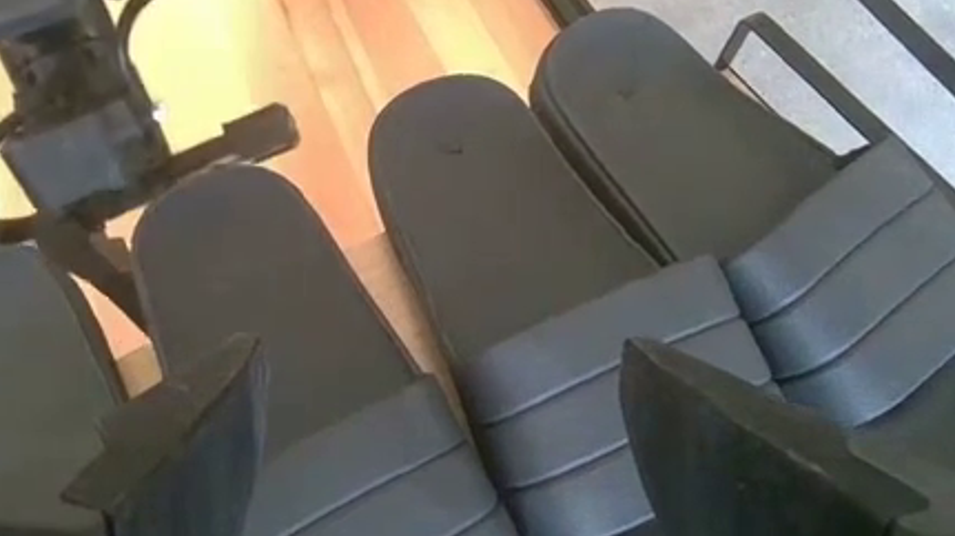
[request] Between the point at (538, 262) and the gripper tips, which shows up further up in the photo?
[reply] the point at (538, 262)
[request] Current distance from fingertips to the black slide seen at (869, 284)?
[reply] 7.5 inches
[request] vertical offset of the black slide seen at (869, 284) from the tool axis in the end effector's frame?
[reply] down 1.1 inches
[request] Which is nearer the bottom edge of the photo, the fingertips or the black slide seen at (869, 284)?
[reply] the fingertips
